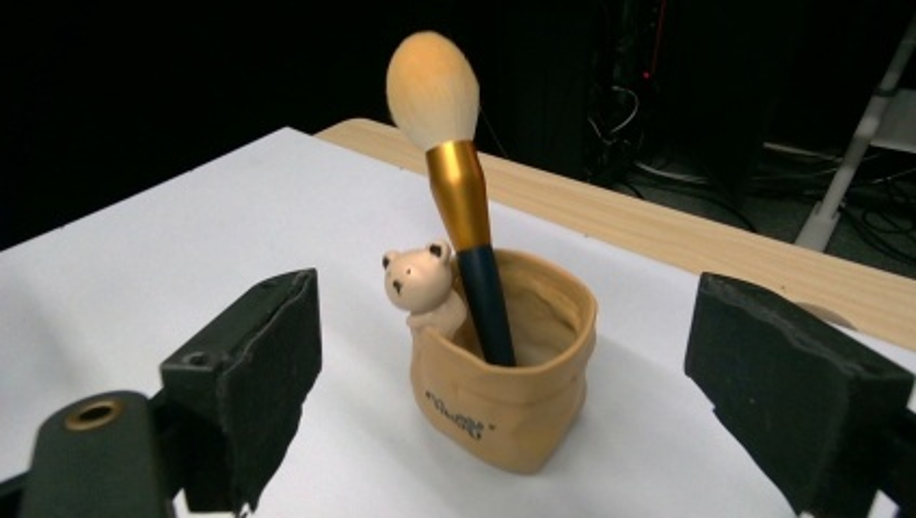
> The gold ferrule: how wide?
0.9 in
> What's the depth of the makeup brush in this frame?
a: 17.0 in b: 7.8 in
b
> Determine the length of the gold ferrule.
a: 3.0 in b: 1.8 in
b
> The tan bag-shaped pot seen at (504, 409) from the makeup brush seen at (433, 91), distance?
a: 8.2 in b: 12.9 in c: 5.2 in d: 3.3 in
c
